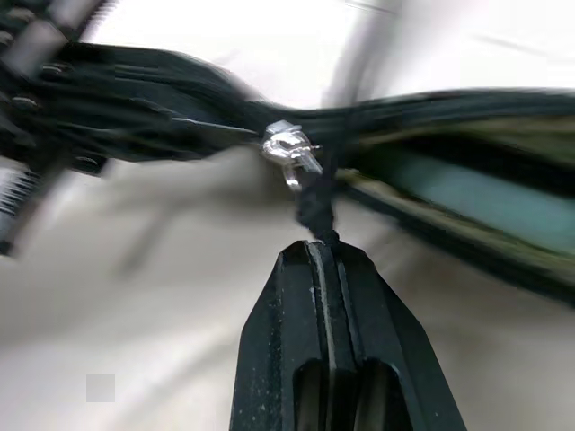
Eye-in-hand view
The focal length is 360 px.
Prompt: Tell me if point [15, 95] is nearer to the camera than 20 centimeters.
Response: yes

Prompt: Tell me if point [220, 126] is nearer to the camera than 20 centimeters.
Response: yes

Prompt: Tell me if point [341, 289] is nearer to the camera than 9 centimeters.
Response: yes

Prompt: Tell me if point [241, 347] is nearer to the camera than 3.2 centimeters.
Response: no

Prompt: Tell me if point [119, 102] is nearer to the camera than 4 centimeters.
Response: no

Prompt: Tell me if point [347, 355] is nearer to the camera than 10 centimeters.
Response: yes

